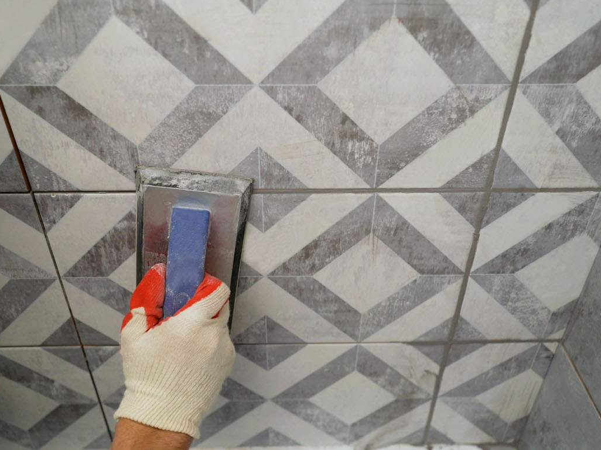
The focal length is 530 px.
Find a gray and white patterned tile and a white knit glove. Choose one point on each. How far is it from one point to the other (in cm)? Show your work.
Gray and white patterned tile: at (353, 267), depth ~ 62.6 cm
White knit glove: at (174, 354), depth ~ 53.3 cm
Gap across the image ~ 20.7 cm
Depth gap = 62.6 - 53.3 = 9.3 cm
Straight-line distance = sqrt(gap across the image**2 + depth gap**2) = sqrt(20.7**2 + 9.3**2) = 22.7 cm
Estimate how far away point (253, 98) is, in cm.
51.9
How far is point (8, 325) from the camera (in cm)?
66.6
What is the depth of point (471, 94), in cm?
52.2
